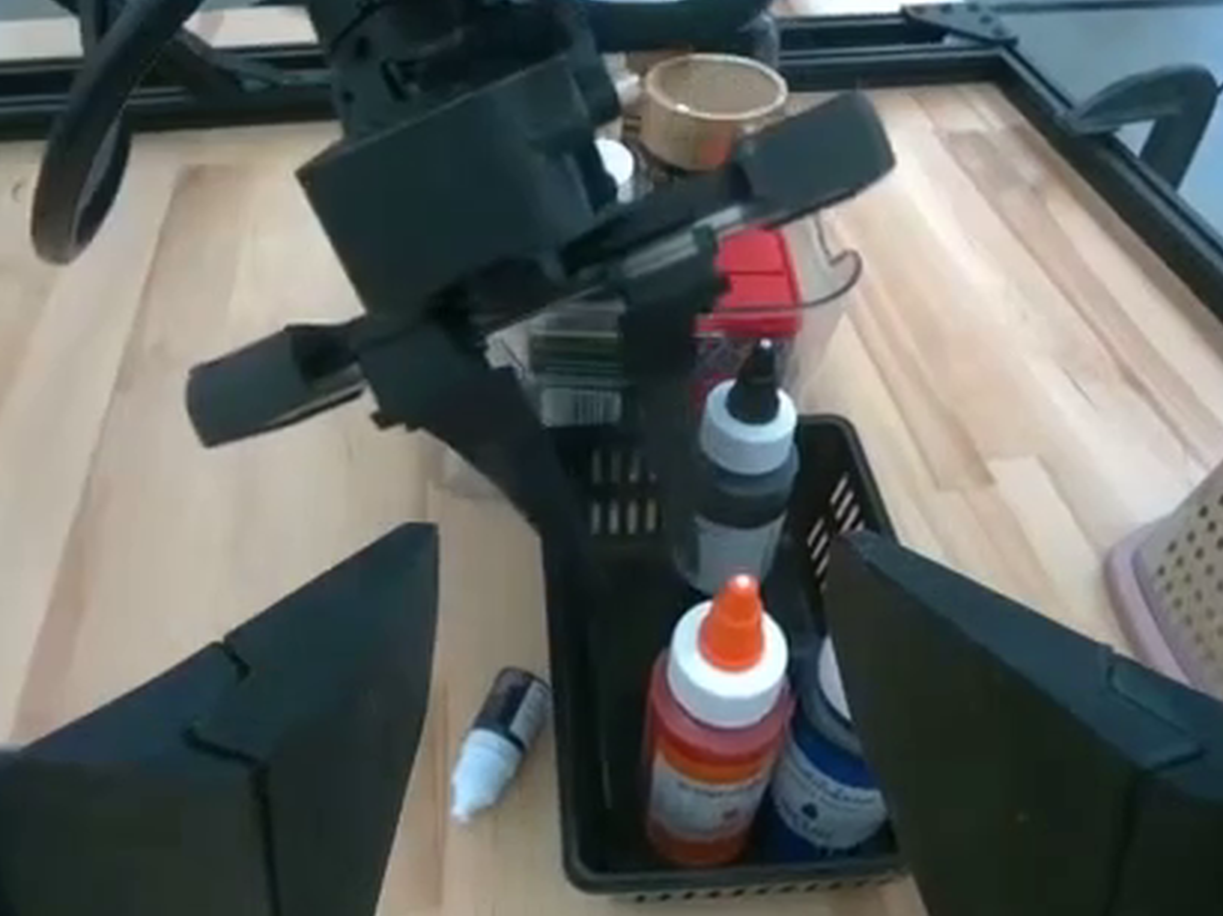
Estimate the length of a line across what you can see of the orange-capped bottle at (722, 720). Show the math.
Real span ≈ 3.3 cm
Edge pixels: (650, 715), (787, 725)
Span in pixels = √((787 − 650)² + (725 − 715)²) = 137 px
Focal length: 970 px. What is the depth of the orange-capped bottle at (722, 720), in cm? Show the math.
Distance = focal length × real span ÷ span in pixels = 970 × 3.3 ÷ 137 = 23.4 cm
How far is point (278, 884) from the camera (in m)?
0.06
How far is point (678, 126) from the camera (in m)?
0.39
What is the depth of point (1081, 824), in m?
0.06
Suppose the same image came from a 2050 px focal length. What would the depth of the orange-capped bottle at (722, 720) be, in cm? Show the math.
Distance = focal length × real span ÷ span in pixels = 2050 × 3.3 ÷ 137 = 49.4 cm
